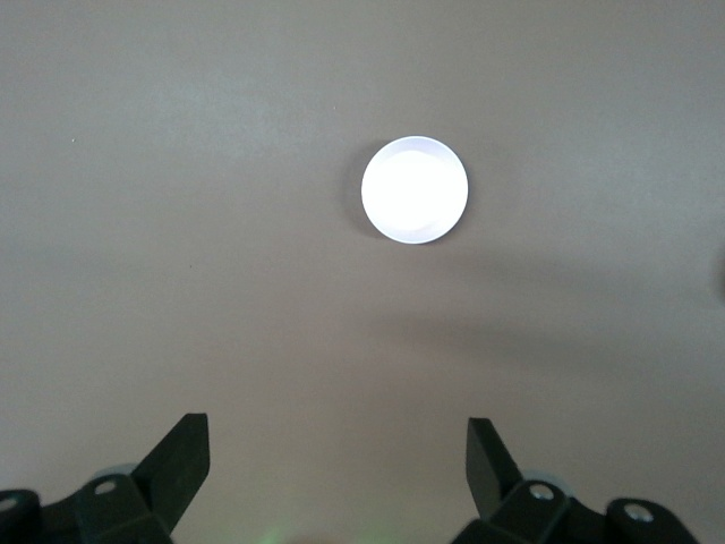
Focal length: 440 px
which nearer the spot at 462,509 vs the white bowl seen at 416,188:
The white bowl seen at 416,188
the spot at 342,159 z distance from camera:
0.534 metres
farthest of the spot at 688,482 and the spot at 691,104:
The spot at 688,482
